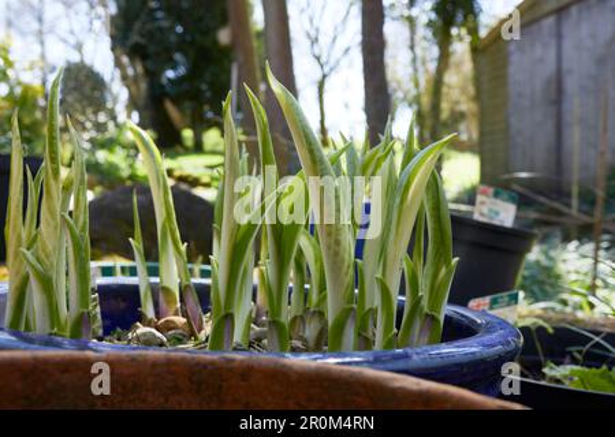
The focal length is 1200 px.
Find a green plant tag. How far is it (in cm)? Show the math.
Position in the image: (499, 305)
Endpoints: (468, 305), (518, 305)
Size in pixels = 518 - 468 = 50 px
True size ≈ 6.1 cm
Distance = focal length × true size / size in pixels = 1200 × 6.1 / 50 = 146.4 cm
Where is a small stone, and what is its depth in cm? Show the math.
Position in the image: (146, 336)
Endpoints: (129, 335), (166, 339)
Size in pixels = √((166 - 129)² + (339 - 335)²) = 37 px
True size ≈ 3.3 cm
Distance = focal length × true size / size in pixels = 1200 × 3.3 / 37 = 107.0 cm
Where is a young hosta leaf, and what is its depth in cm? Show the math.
Position in the image: (327, 231)
Endpoints: (269, 70), (335, 340)
Size in pixels = √((335 - 269)² + (340 - 70)²) = 278 px
True size ≈ 22.5 cm
Distance = focal length × true size / size in pixels = 1200 × 22.5 / 278 = 97.1 cm
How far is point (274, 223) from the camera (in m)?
0.991
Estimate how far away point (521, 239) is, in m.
1.764
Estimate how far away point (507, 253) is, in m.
1.764
